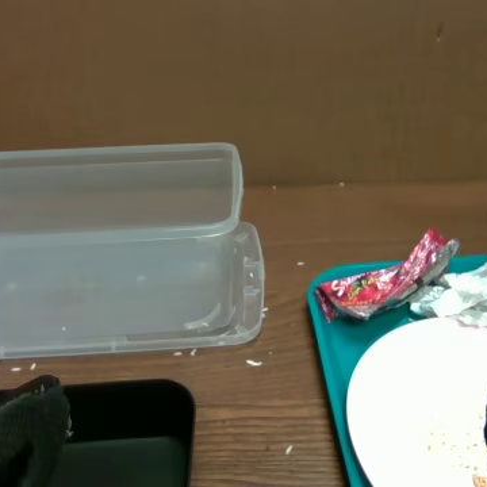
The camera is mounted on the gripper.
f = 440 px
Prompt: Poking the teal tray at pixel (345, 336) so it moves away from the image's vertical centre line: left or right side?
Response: left

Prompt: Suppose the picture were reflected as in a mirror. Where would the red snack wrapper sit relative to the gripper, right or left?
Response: left

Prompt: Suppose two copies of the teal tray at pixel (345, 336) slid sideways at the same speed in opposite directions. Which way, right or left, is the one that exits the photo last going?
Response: left

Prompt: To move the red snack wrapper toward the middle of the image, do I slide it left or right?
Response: left

